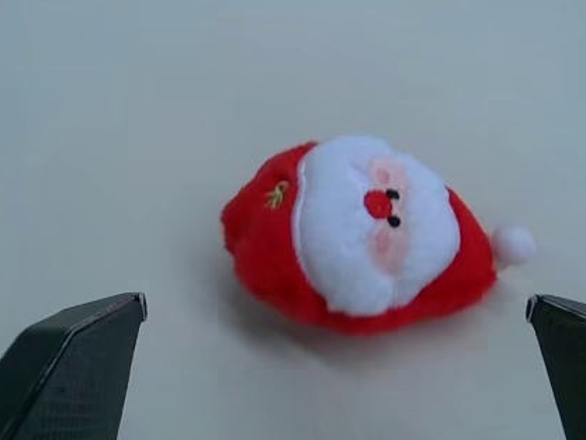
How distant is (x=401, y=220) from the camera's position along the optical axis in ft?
0.507

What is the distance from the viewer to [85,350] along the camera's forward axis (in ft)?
0.243

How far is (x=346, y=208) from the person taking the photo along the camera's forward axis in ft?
0.492

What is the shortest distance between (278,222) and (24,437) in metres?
0.100

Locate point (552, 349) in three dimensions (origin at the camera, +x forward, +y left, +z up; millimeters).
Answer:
(92, -44, -22)

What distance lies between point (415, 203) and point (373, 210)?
0.014m

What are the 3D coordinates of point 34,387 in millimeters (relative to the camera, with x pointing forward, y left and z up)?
(62, 29, -19)

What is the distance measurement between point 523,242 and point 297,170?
7.7 centimetres

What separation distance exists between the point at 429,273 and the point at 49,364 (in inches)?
4.42

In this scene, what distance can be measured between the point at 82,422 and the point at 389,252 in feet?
0.318

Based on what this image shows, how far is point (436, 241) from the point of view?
6.14 inches

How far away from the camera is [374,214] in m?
0.152

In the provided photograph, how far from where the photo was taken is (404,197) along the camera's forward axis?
158mm

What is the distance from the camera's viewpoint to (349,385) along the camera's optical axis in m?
0.162

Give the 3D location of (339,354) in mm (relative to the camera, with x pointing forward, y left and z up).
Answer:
(168, -14, -41)

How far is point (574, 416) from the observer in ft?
0.278

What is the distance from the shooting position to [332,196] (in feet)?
0.497
